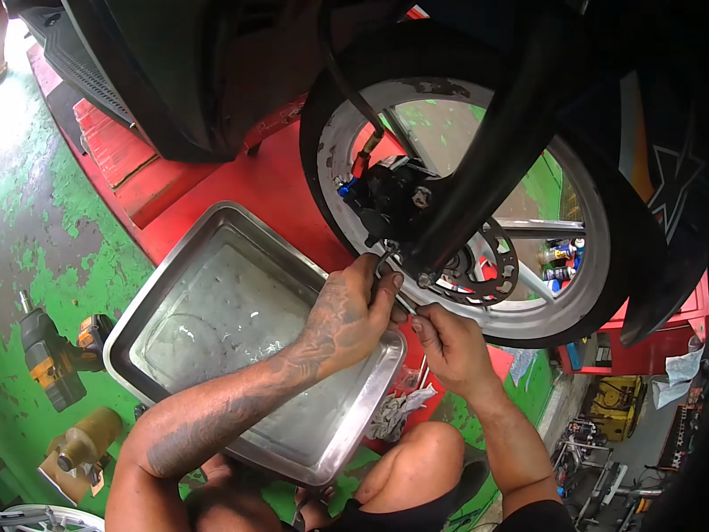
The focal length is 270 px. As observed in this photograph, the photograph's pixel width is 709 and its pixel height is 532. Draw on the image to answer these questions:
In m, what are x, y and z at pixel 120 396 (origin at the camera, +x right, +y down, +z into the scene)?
(-0.530, 0.308, 0.398)

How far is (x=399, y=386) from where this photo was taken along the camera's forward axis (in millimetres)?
543

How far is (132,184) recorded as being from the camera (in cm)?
22.9

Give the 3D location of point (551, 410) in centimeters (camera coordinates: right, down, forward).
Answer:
(127.6, 87.1, 118.3)

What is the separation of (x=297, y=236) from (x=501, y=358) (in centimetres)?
57.3

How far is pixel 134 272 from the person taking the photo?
1.508ft

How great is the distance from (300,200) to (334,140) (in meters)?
0.22

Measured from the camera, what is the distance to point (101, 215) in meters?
0.43

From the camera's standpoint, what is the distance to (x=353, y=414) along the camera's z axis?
18.06 inches

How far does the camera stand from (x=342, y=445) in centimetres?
41.7

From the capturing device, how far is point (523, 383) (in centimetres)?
106.5

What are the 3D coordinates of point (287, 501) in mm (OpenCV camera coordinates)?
(-155, 645, 518)

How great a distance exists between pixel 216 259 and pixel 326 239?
0.687 ft

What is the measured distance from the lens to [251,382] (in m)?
0.21

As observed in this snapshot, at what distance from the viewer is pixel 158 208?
0.832ft

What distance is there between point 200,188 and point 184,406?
1.235ft

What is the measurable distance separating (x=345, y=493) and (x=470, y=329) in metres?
0.67
